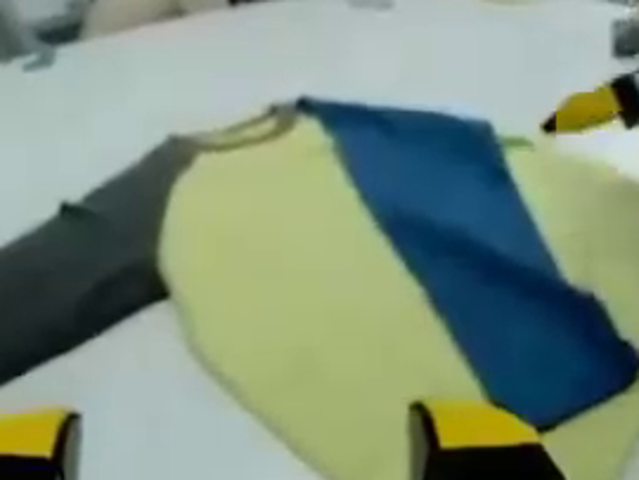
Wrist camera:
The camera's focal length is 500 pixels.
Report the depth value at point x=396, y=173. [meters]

About 0.393 meters

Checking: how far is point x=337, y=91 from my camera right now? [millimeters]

About 590 millimeters

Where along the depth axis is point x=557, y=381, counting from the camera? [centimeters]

About 22.4 centimeters

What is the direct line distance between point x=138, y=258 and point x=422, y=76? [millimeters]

About 476 millimeters

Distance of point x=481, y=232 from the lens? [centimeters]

About 33.2 centimeters

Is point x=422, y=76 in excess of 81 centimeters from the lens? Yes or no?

No

